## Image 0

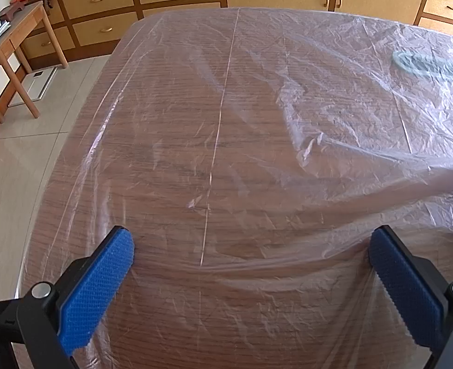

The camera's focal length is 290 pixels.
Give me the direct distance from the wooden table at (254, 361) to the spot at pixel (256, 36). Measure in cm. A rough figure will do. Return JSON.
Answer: {"estimate_cm": 19}
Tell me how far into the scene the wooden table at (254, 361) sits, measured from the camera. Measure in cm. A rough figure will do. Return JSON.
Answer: {"estimate_cm": 9}
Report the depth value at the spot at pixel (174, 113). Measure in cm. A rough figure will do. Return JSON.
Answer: {"estimate_cm": 15}
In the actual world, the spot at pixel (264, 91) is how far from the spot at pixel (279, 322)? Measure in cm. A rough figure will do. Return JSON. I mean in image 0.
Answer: {"estimate_cm": 12}
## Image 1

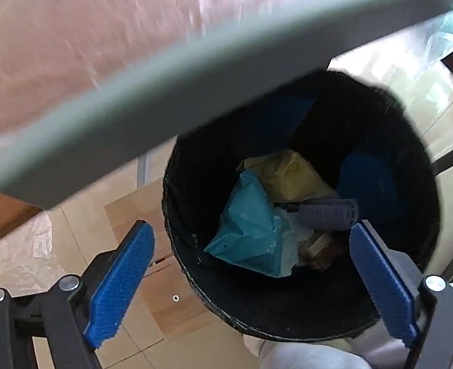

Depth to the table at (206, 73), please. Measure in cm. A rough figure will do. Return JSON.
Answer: {"estimate_cm": 8}
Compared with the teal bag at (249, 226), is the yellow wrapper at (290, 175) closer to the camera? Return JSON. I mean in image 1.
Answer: {"estimate": false}
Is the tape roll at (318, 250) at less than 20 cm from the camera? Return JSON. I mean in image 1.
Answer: {"estimate": false}
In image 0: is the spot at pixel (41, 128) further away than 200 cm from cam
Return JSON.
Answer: {"estimate": false}
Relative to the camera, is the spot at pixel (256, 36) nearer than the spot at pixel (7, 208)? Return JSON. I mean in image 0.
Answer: {"estimate": true}
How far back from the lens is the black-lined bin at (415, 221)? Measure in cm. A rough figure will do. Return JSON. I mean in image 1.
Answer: {"estimate_cm": 21}
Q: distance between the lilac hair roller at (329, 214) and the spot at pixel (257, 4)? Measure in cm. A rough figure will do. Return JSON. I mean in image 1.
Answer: {"estimate_cm": 25}
